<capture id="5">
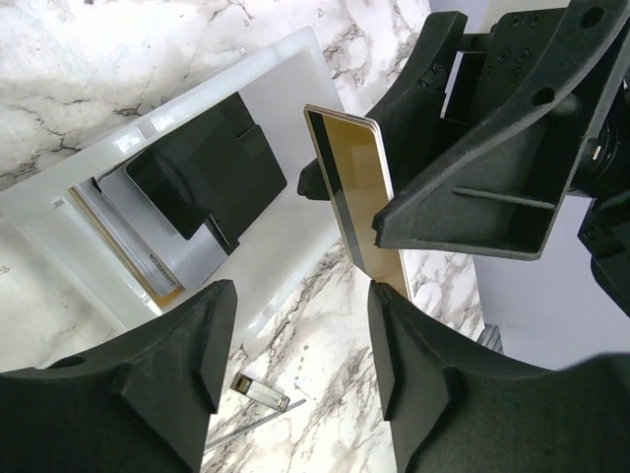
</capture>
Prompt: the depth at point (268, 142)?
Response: About 30.5 cm.

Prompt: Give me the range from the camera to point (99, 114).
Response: About 21.9 cm.

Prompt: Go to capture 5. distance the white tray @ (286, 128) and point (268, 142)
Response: About 1.9 cm.

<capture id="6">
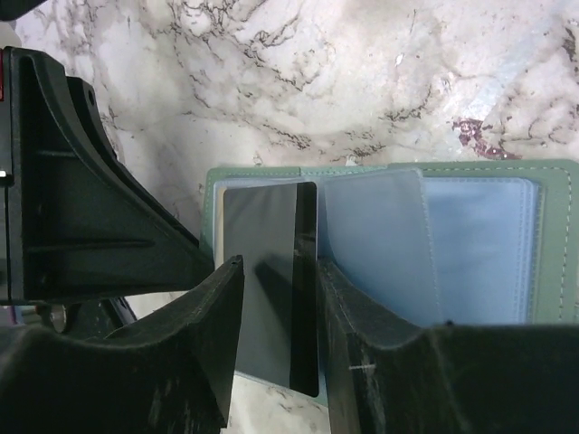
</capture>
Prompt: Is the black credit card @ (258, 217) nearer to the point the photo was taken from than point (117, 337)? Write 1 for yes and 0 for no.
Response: 0

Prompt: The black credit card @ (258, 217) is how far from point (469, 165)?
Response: About 8.7 cm.

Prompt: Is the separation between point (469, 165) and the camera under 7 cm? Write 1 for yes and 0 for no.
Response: 0

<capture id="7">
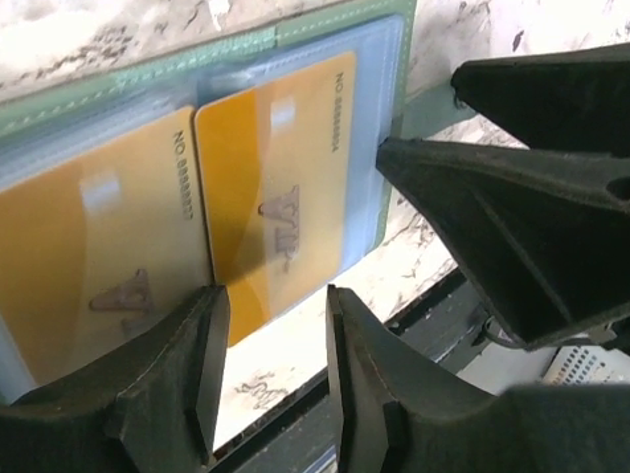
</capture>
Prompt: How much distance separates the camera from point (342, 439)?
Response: About 11.0 cm.

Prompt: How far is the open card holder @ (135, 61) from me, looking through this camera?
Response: About 11.1 cm.

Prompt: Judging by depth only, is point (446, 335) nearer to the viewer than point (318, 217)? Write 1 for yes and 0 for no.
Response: 0

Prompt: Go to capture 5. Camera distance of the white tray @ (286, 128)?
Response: About 29.5 cm.

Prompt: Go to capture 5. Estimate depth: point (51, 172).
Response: About 15.6 cm.

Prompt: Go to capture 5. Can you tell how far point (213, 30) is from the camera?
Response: About 26.9 cm.

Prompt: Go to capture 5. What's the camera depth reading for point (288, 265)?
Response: About 23.3 cm.

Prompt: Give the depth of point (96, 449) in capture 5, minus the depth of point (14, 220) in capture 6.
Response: -7.4 cm.

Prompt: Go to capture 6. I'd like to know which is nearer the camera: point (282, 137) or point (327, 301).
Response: Point (327, 301).

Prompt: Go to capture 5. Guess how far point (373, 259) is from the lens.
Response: About 17.5 cm.

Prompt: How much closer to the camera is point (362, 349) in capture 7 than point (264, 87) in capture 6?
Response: 8.4 cm.

